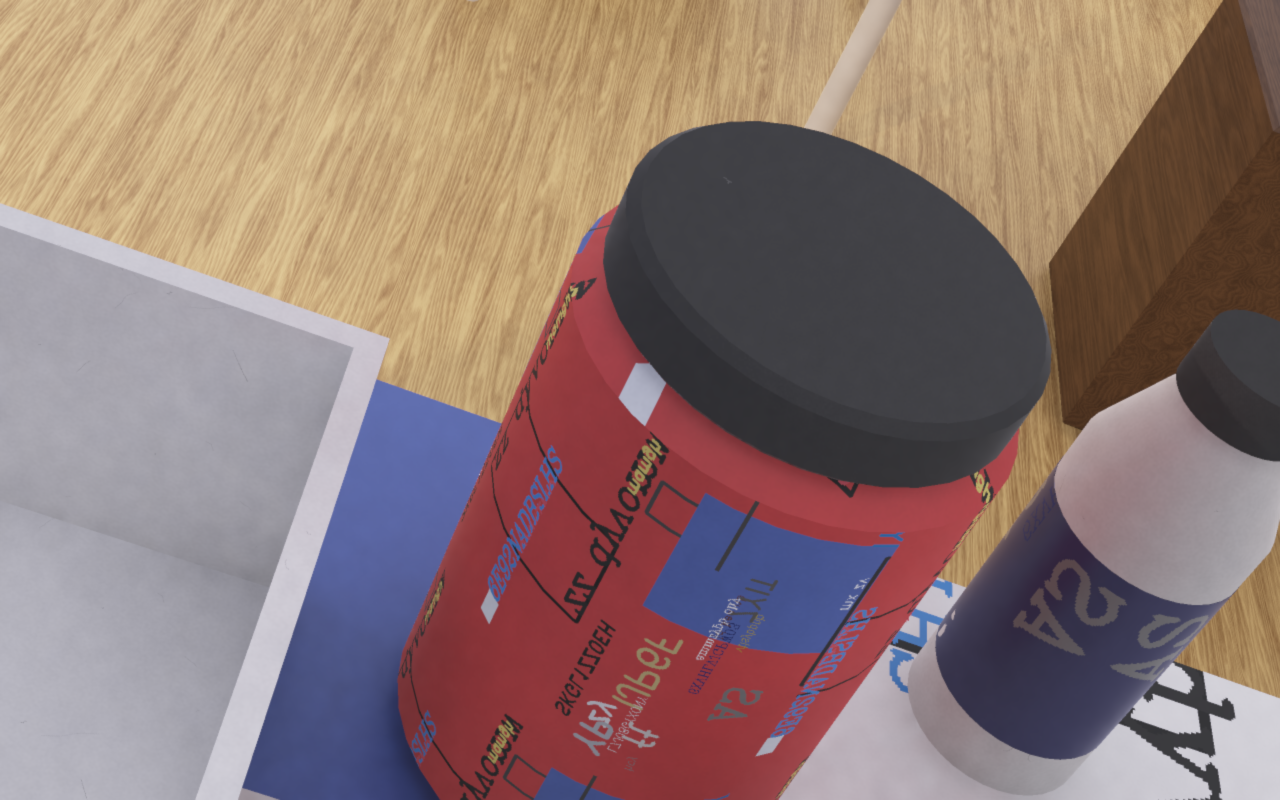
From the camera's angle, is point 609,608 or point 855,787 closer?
point 609,608

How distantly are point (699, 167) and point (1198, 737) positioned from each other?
23.5 centimetres

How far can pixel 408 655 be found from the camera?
376 millimetres

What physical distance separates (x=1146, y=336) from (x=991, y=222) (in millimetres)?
324

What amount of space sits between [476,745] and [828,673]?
0.071m

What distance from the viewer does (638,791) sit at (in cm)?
34.0

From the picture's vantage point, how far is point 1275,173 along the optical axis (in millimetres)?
1505

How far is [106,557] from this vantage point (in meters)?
0.381

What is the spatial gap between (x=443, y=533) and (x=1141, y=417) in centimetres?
15.7

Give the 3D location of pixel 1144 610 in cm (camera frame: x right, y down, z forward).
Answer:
(10.5, 4.4, 38.5)

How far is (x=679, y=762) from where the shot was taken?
1.096ft

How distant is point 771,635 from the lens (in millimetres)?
310

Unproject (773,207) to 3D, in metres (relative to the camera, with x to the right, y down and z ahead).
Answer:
(0.023, -0.033, 0.313)

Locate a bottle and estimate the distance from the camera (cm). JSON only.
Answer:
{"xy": [1110, 567], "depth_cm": 38.2}

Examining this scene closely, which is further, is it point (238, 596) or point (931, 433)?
point (238, 596)

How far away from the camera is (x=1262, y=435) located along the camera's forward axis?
36.1cm

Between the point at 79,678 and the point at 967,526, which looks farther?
the point at 79,678

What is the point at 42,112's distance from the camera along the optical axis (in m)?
1.507
